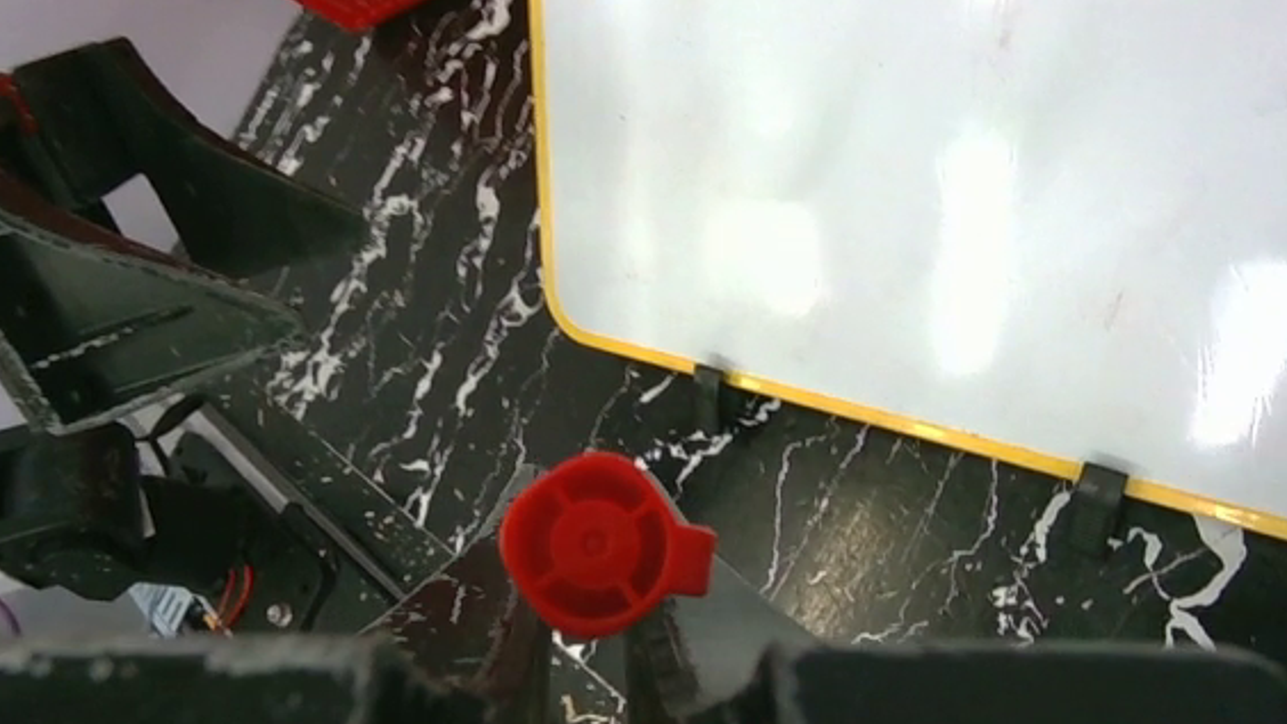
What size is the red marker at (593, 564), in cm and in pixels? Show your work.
Physical size ≈ 1.8 cm
Endpoints: (545, 621), (658, 490)
Apparent size = sqrt((658 - 545)^2 + (621 - 490)^2) = 173 px
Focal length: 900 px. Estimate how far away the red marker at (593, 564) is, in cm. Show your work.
Depth = focal length * physical size / apparent size = 900 * 1.8 / 173 = 9.4 cm
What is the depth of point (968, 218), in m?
0.288
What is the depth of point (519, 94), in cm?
53.9
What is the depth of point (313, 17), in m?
0.703
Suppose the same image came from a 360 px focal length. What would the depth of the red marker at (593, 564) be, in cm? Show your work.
Depth = focal length * physical size / apparent size = 360 * 1.8 / 173 = 3.7 cm
